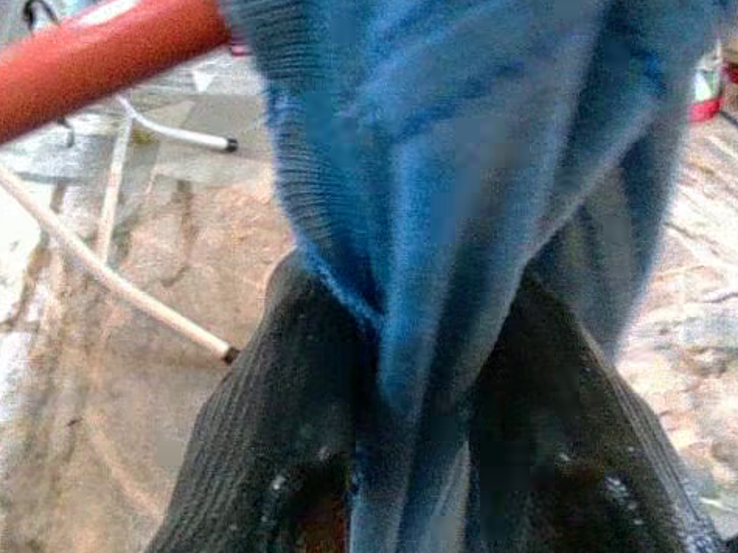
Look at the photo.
Depth of pixel (x=386, y=521) from the viewer? I need it in centimeters. Just the number.
Answer: 8.8
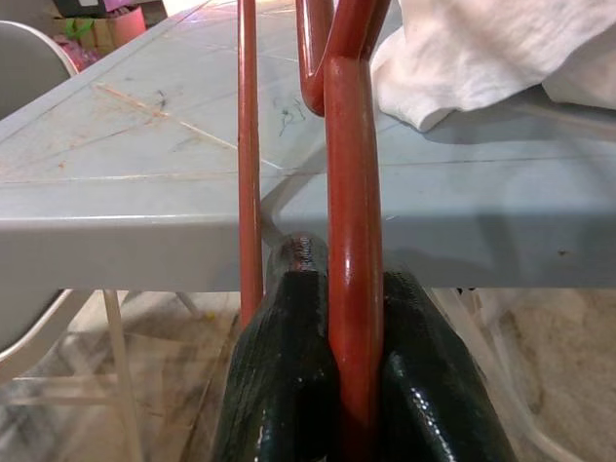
Depth of pixel (x=304, y=211) from the viewer? I need it in centimeters. Just the number.
Answer: 13.6
